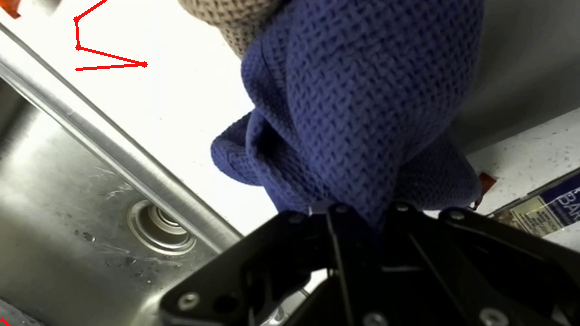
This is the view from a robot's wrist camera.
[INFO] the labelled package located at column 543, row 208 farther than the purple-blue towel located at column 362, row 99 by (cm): 13.2
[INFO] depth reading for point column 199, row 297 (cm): 8.5
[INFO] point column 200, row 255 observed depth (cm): 55.4
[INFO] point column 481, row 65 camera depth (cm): 22.0
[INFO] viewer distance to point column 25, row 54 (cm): 27.2
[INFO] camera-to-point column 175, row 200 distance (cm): 32.8
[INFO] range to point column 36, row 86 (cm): 28.7
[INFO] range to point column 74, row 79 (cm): 27.6
